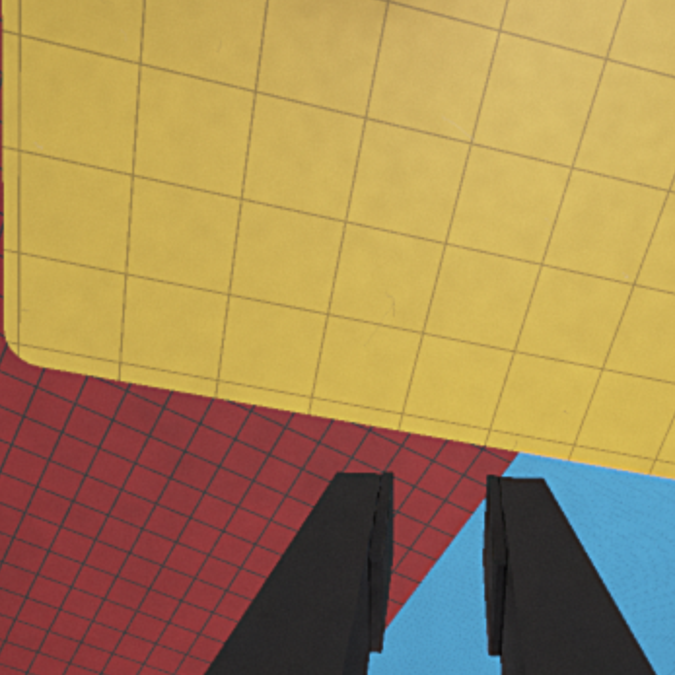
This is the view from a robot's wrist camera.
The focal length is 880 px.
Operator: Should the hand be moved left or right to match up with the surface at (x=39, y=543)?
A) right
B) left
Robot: B
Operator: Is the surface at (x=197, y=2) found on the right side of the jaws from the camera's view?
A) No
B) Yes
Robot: A
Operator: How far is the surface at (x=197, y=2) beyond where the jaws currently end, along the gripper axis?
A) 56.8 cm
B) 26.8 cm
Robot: B
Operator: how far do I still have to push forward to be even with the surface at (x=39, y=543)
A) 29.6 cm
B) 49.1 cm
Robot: A
